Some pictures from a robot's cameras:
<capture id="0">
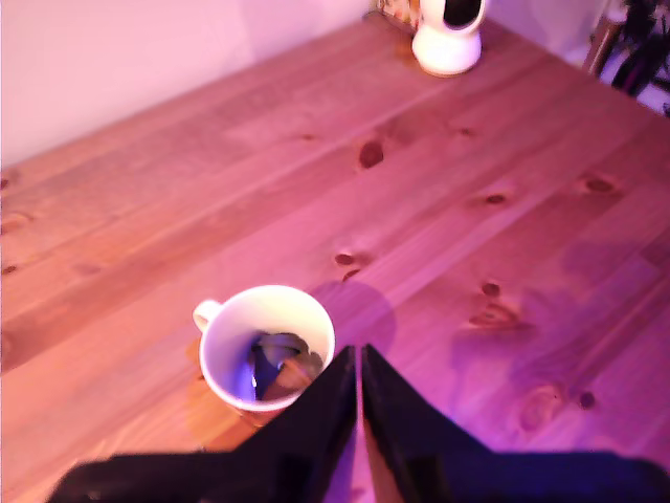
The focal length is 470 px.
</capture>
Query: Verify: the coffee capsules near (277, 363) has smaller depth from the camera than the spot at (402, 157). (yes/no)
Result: Yes.
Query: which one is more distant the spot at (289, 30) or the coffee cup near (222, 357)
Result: spot at (289, 30)
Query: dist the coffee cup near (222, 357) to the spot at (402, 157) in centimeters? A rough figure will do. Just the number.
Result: 29
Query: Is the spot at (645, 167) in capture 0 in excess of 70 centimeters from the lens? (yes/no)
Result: No.
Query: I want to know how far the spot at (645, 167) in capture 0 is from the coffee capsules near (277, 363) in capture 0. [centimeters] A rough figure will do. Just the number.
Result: 43
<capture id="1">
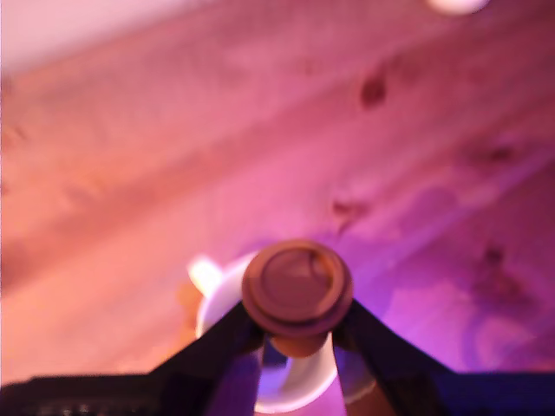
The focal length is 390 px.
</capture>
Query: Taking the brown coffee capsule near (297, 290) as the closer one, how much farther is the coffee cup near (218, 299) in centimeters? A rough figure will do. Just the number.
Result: 12
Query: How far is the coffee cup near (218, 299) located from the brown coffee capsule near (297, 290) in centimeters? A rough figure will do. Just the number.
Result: 13
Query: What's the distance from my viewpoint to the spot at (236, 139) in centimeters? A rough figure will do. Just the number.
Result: 37
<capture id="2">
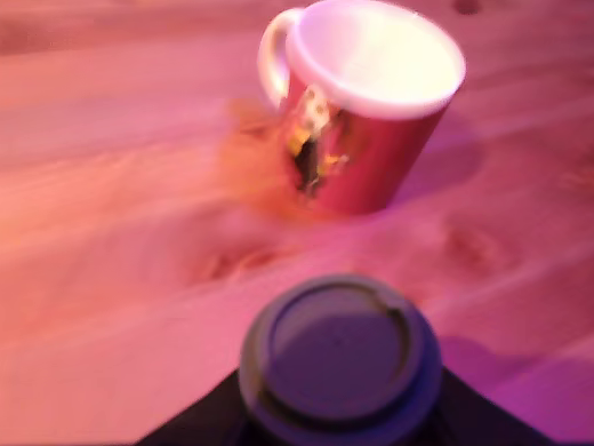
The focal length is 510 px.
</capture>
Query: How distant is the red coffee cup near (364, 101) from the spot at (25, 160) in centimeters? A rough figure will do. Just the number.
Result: 17
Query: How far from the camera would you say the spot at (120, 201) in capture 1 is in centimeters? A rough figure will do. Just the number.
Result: 33
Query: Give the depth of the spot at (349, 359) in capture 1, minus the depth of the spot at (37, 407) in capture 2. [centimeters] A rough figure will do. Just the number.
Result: -10
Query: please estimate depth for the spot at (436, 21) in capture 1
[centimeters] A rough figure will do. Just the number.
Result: 45
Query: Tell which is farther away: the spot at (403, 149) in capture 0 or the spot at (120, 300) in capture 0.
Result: spot at (403, 149) in capture 0
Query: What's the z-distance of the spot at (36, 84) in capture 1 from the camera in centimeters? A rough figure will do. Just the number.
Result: 39
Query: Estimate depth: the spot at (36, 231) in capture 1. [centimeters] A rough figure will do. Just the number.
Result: 32
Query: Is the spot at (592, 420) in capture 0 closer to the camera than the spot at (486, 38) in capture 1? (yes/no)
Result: Yes.
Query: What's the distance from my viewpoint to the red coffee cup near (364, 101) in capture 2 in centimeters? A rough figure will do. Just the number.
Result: 21
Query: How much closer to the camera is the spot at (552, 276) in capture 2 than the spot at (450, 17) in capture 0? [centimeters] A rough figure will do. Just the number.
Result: 26
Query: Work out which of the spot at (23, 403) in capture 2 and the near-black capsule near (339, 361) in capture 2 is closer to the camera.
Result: near-black capsule near (339, 361) in capture 2
